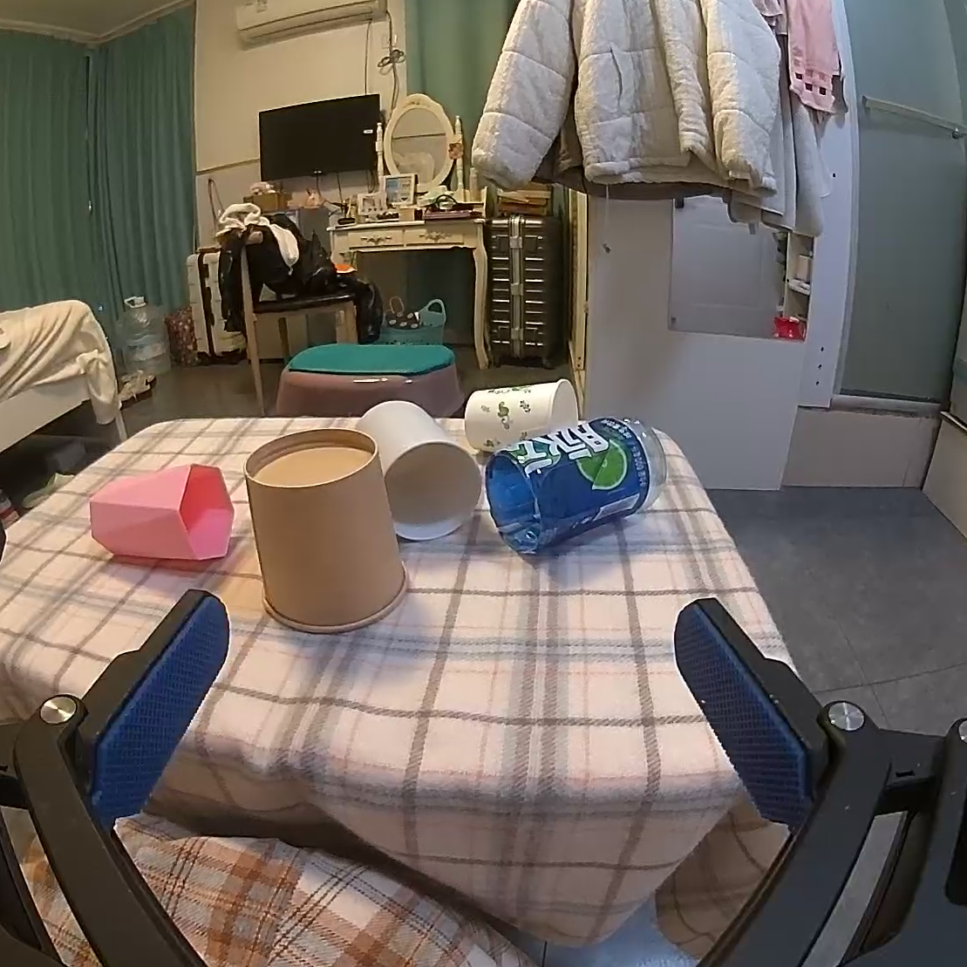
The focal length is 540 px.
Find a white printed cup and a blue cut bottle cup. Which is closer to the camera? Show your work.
White printed cup: at (520, 415), depth ≈ 42.6 cm
Blue cut bottle cup: at (573, 485), depth ≈ 31.6 cm
Depths: 31.6 < 42.6
Closer to the camera: blue cut bottle cup
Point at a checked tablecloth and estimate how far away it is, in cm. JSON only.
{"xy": [499, 685], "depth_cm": 23.6}
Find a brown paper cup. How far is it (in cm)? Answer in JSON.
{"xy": [322, 537], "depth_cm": 25.9}
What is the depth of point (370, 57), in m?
2.369
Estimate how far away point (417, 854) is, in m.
0.203
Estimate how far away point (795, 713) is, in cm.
6.3
